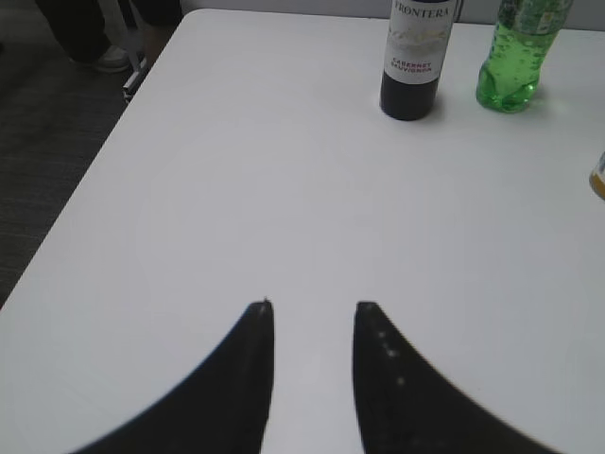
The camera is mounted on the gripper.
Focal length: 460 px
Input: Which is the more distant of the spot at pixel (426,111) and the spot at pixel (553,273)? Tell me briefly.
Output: The spot at pixel (426,111), I'd say.
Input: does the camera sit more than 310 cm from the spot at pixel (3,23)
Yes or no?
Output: no
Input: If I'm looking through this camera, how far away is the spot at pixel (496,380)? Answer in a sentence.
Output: The depth is 34 cm.
